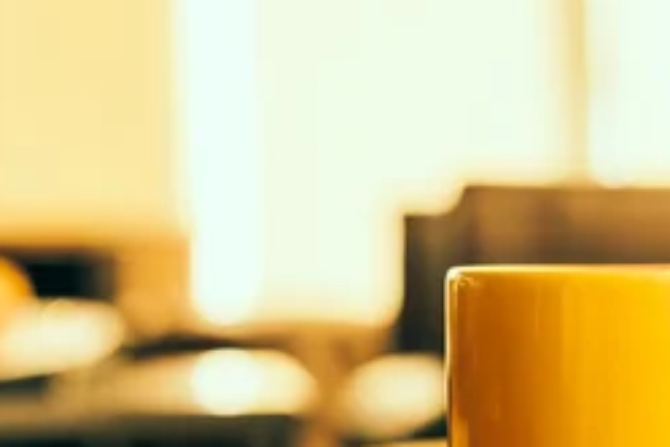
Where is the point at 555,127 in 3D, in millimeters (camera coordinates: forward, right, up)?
(5005, 531, 229)

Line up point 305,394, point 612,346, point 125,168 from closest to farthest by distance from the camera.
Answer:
point 612,346 → point 305,394 → point 125,168

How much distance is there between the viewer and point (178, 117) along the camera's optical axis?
16.0ft

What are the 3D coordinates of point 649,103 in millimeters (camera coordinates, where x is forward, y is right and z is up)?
(5035, 760, 289)

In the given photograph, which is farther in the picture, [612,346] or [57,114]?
[57,114]

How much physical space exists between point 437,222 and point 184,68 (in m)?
3.41

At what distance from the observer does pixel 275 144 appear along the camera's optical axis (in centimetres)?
486

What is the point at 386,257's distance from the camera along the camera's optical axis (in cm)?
487

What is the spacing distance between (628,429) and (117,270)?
3559 millimetres

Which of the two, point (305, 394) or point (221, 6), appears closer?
point (305, 394)

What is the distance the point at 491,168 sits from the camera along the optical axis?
495cm

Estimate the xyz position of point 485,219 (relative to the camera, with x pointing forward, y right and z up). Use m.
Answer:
(1.44, 0.10, 0.00)

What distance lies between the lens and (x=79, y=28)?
4.87m

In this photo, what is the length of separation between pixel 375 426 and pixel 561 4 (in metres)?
2.41

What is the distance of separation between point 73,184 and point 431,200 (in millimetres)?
842

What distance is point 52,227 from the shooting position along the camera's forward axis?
479 cm

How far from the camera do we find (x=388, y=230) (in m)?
4.89

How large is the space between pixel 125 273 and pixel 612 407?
3.57 metres

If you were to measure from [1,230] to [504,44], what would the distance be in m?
1.27

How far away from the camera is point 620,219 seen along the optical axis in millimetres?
1464

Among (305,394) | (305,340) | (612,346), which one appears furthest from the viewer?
(305,340)

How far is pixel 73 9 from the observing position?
4.87m
